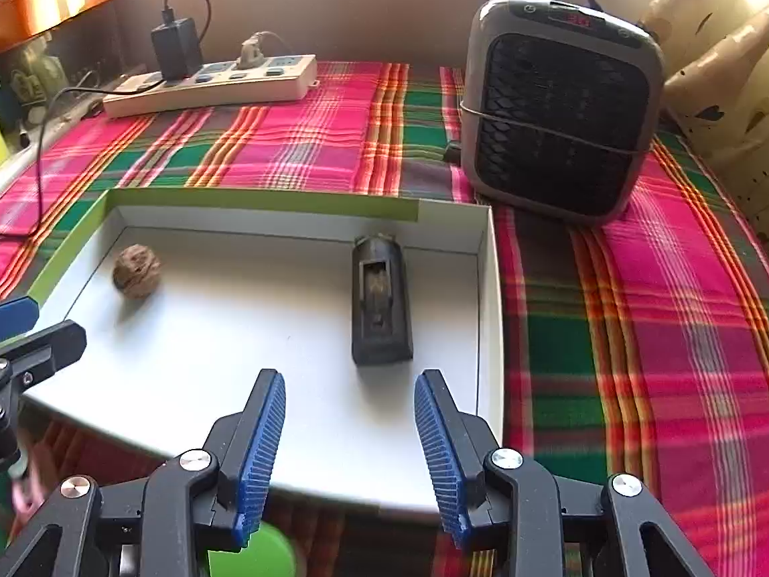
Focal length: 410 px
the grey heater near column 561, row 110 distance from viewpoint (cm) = 18.8
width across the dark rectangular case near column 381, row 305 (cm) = 2.5
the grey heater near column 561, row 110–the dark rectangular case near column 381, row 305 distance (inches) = 5.7
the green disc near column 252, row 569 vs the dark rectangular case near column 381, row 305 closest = green disc
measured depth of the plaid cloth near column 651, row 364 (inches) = 6.6
